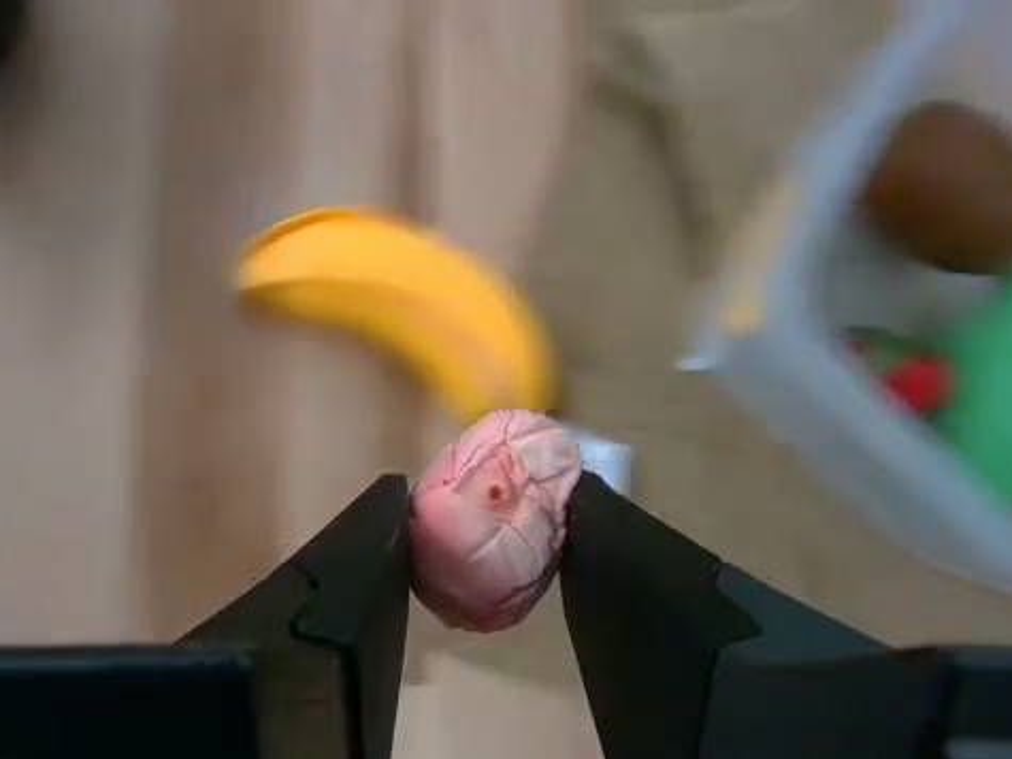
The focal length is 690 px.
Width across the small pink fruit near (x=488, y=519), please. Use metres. 0.022
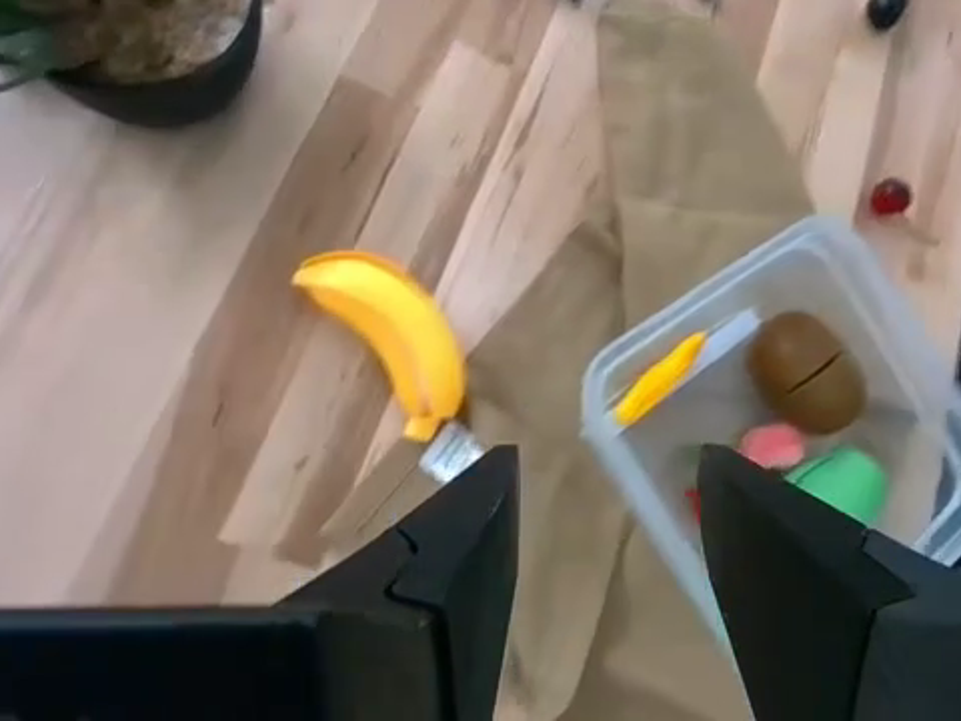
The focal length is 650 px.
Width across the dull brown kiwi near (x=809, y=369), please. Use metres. 0.049
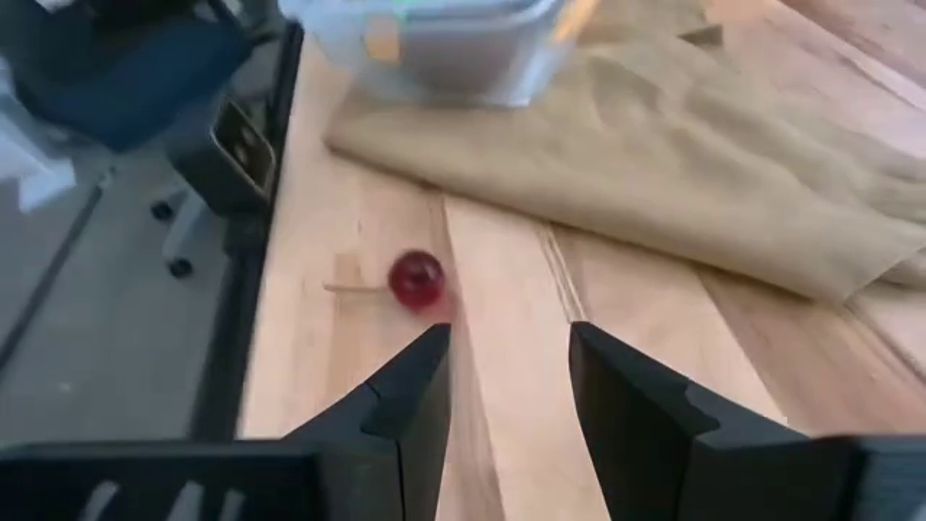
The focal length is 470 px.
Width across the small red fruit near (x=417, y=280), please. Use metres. 0.024
